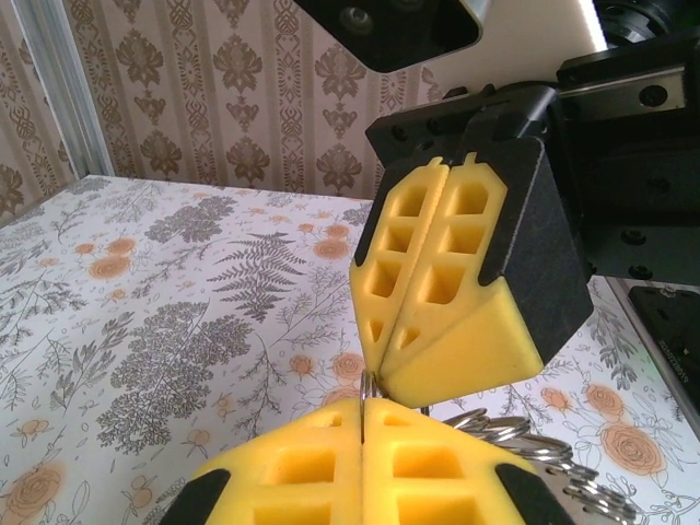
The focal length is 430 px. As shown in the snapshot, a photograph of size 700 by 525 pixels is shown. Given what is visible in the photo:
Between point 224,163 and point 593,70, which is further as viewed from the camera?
point 224,163

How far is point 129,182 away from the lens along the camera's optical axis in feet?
2.04

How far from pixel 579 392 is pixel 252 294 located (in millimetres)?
302

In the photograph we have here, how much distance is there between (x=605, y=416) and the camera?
1.046 feet

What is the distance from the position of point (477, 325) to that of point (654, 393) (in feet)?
1.10

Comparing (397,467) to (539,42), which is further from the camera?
(539,42)

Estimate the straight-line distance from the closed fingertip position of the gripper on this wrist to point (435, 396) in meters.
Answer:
0.02

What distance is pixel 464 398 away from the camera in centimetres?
32.9

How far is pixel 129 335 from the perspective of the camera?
14.64 inches

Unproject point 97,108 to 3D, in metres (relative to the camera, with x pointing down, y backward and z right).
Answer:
(-0.234, -0.639, -0.388)

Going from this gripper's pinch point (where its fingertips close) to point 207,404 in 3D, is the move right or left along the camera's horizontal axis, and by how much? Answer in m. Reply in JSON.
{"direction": "left", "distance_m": 0.111}

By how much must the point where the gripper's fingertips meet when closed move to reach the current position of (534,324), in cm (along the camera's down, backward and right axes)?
(-2.0, -0.9, 4.2)

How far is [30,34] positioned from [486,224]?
71.1 centimetres

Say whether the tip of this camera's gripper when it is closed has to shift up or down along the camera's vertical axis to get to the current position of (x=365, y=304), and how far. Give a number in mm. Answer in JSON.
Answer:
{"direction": "up", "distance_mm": 23}

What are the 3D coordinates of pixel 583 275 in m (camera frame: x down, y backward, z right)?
(0.003, -0.119, 0.065)

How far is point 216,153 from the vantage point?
0.65 meters

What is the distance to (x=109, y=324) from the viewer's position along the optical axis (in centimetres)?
38.1

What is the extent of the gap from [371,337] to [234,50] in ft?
1.87

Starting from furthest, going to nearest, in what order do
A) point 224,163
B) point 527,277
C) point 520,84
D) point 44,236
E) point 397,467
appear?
point 224,163
point 44,236
point 520,84
point 527,277
point 397,467

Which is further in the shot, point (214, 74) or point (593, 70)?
point (214, 74)

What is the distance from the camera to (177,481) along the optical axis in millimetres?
268

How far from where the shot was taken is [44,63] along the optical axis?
579 mm

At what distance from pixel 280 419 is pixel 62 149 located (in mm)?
582

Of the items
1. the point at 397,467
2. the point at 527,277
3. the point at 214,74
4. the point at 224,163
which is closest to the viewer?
the point at 397,467

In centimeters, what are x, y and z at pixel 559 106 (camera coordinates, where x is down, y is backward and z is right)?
(-4.1, -11.1, 5.4)

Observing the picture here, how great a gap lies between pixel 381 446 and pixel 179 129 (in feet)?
2.20

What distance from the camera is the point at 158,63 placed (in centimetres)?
58.9
